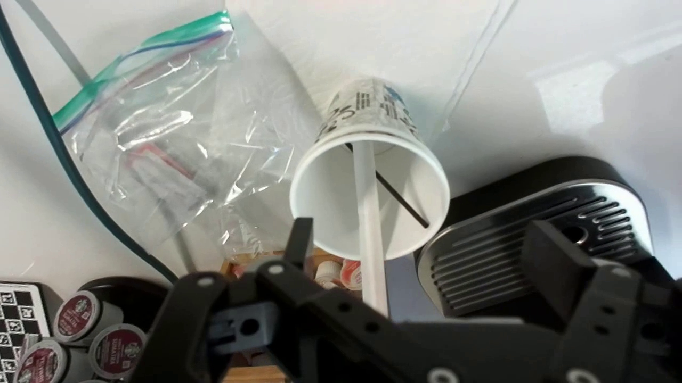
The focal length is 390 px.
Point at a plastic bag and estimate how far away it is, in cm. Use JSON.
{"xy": [183, 139], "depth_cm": 34.2}
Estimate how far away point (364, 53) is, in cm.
29.4
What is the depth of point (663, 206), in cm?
36.8
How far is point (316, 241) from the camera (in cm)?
23.5
